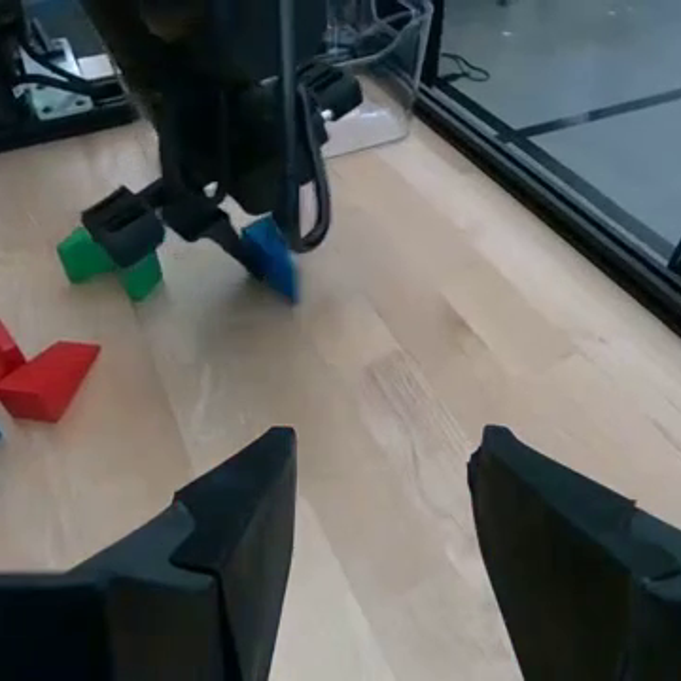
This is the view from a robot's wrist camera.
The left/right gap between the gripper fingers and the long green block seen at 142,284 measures 138 millimetres to the left.
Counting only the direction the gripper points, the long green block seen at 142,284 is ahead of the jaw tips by 300 millimetres.
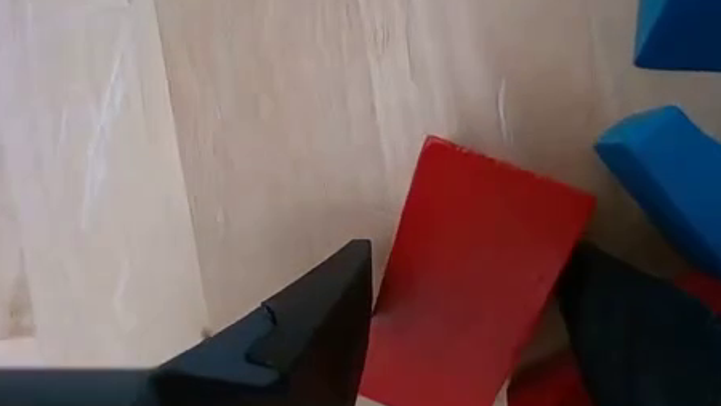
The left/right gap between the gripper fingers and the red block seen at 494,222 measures 3 millimetres to the right.
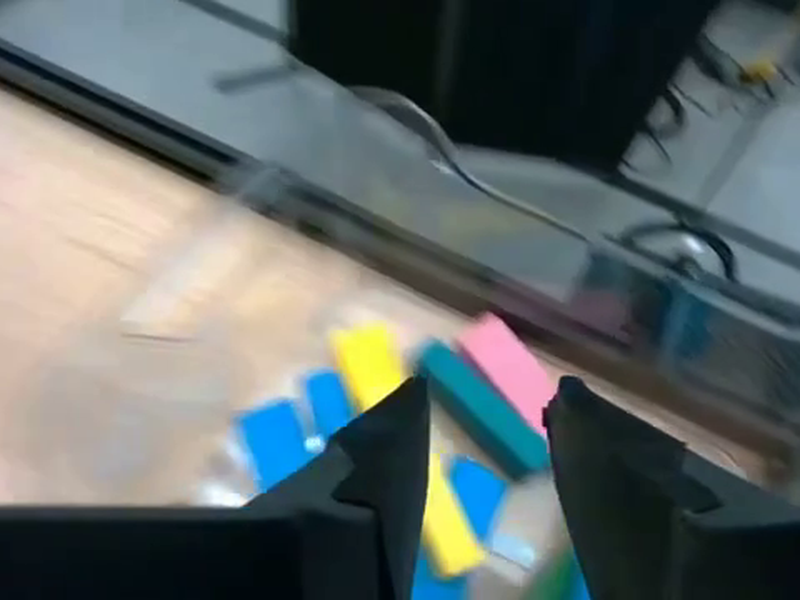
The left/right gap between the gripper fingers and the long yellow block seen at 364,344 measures 47 millimetres to the left.
